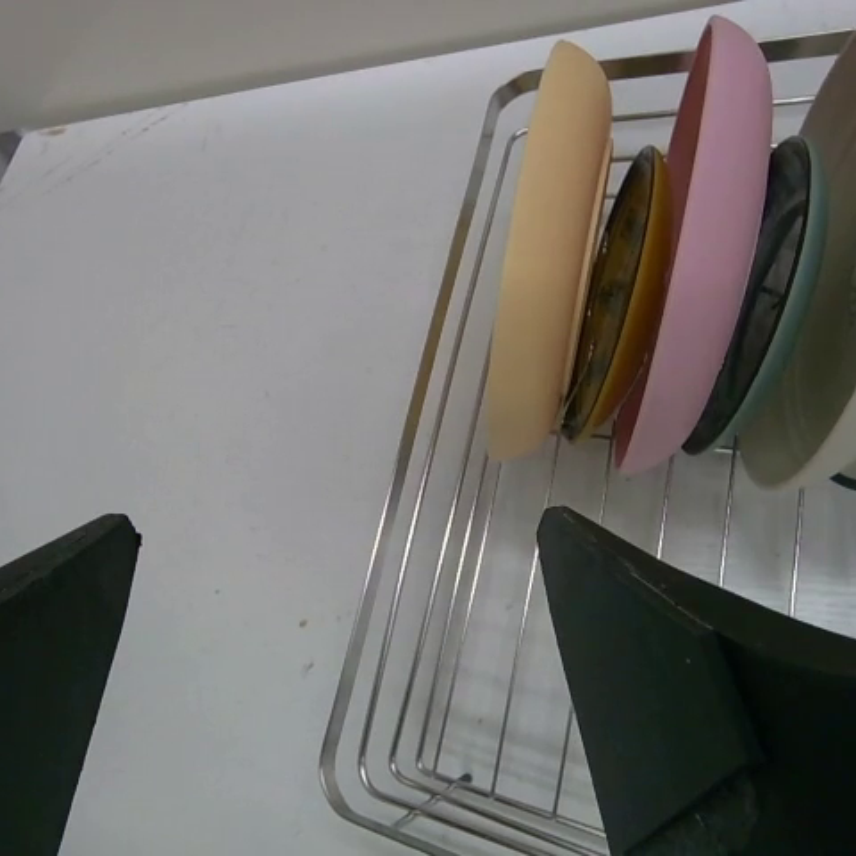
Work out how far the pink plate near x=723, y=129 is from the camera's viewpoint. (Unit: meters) 0.237 m
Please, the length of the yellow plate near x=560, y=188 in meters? 0.167 m
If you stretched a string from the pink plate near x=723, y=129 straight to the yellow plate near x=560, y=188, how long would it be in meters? 0.056 m
